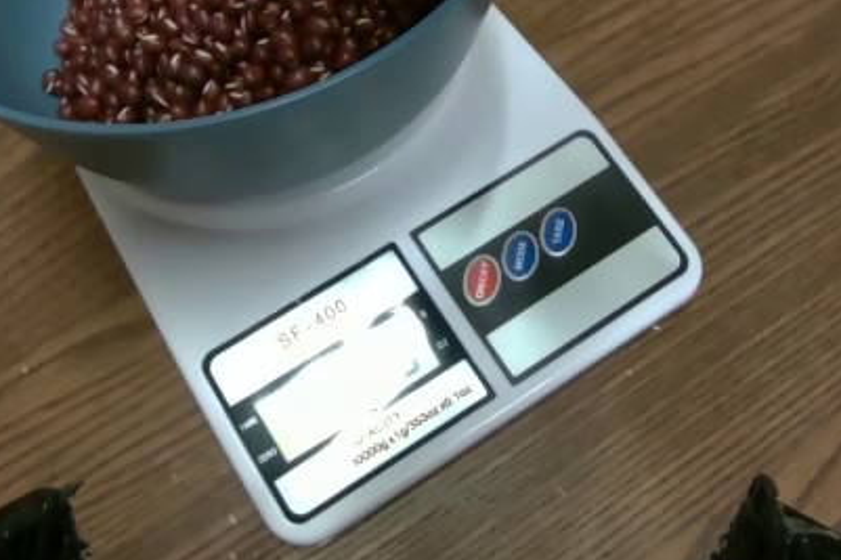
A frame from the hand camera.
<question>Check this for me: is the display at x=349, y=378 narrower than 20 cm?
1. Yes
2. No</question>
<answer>1</answer>
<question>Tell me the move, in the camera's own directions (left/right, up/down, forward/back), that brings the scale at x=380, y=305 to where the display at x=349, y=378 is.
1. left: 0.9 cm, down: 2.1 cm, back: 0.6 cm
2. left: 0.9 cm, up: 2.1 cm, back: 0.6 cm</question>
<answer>1</answer>
